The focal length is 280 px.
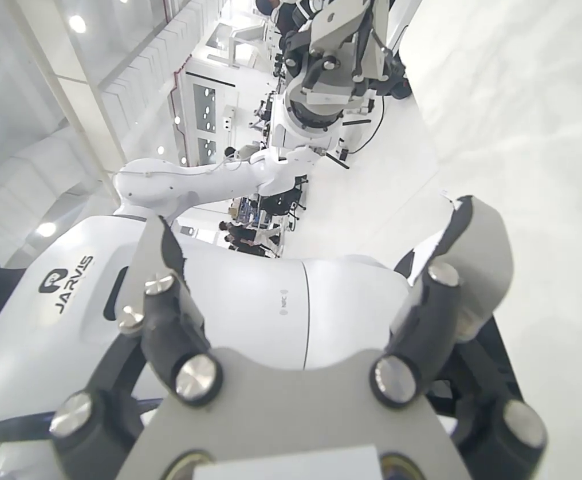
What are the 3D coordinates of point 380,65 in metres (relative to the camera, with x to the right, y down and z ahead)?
(0.061, -0.117, 0.153)

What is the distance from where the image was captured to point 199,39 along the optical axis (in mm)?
5411

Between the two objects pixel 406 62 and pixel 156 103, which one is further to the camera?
pixel 156 103

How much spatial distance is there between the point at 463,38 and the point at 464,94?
8.3 centimetres

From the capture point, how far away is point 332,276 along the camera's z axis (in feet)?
1.474

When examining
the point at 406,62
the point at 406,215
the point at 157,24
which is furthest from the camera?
the point at 157,24

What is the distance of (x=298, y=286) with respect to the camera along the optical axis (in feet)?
1.438

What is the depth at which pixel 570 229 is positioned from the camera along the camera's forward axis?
16.9 cm

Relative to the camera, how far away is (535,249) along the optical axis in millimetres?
189

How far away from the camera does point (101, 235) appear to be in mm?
402

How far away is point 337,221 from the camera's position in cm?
281.9

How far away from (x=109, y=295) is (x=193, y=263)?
114 millimetres

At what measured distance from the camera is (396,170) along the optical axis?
1700mm

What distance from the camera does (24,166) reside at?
3800mm

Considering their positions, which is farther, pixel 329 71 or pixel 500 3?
pixel 500 3

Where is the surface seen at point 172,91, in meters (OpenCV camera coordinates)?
(-2.701, -3.431, 5.584)

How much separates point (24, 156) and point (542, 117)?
548.9 centimetres

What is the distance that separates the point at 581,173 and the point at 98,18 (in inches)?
231.40

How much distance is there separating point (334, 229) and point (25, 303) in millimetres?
2657

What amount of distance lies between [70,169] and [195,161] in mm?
2431

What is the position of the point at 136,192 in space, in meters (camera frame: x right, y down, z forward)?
(-0.294, -0.094, 0.500)

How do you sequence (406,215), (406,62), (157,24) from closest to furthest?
(406,62) < (406,215) < (157,24)
